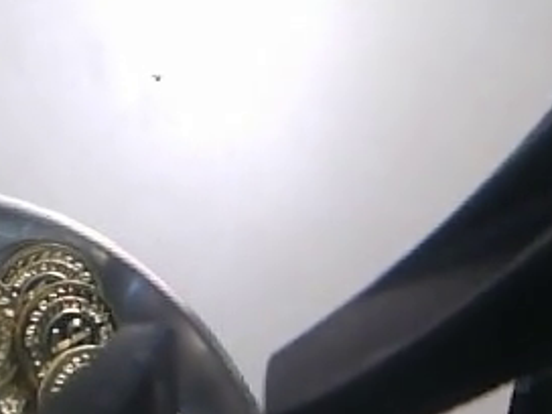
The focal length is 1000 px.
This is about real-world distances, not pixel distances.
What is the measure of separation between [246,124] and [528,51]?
28.3 cm

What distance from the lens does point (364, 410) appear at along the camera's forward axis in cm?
13.1

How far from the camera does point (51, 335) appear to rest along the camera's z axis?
0.972 ft

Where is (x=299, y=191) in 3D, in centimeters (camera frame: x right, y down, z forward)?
(1.0, -0.6, 41.2)

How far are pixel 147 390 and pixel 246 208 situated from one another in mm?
285

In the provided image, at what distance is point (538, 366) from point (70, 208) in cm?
23.5

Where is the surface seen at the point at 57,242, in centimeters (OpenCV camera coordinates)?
(-6.5, 1.0, 30.8)

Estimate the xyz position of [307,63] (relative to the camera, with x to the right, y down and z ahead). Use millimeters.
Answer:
(14, -66, 461)

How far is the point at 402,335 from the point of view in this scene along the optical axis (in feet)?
0.431

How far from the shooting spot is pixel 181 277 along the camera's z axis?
350 mm

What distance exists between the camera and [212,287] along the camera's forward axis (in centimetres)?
35.7

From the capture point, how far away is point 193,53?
1.352 ft

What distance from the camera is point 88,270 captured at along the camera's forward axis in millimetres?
311

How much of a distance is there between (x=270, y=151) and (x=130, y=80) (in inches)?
2.60

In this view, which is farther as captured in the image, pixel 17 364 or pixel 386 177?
pixel 386 177

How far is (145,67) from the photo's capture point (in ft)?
1.278

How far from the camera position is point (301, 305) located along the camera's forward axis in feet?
1.248

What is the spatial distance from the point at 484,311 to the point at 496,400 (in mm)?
322

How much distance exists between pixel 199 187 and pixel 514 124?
250 mm
